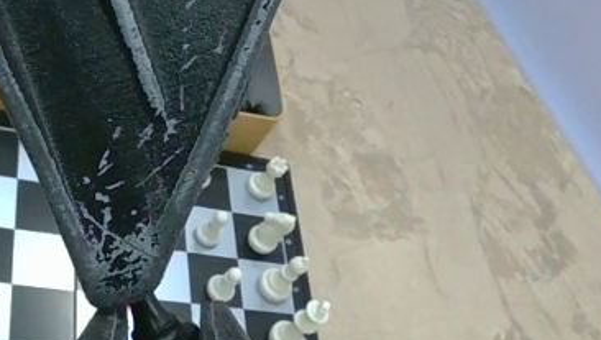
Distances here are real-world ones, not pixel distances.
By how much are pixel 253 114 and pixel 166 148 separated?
311mm

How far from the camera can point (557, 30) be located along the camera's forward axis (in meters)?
0.72

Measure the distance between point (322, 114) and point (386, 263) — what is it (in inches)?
4.85

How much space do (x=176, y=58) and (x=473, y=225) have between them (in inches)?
18.38

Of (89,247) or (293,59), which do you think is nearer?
(89,247)

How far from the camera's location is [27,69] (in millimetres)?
114

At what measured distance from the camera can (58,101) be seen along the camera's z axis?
0.12 m

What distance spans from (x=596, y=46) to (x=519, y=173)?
0.506ft

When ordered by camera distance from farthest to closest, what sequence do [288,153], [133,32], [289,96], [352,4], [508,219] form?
[352,4] → [508,219] → [289,96] → [288,153] → [133,32]

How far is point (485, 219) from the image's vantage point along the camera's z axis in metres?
0.57

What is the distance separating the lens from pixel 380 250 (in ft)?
1.62

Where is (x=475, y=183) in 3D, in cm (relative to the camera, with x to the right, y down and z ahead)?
(13.2, 1.2, 58.7)

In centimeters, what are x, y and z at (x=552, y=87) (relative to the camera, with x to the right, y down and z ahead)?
(22.7, -7.3, 71.9)

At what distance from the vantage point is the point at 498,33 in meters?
0.74

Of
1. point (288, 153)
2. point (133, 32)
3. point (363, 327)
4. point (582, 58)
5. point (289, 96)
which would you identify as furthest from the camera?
point (582, 58)

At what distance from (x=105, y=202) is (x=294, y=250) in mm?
318

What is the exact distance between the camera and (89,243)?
0.12 metres

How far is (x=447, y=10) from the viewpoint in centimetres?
71.5

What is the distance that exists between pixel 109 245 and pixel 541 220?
53.0 cm

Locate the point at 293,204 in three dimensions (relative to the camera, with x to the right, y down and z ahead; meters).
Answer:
(-0.006, 0.022, 0.454)

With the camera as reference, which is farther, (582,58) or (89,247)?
(582,58)

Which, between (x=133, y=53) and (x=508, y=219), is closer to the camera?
(x=133, y=53)

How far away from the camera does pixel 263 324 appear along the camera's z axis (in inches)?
15.41
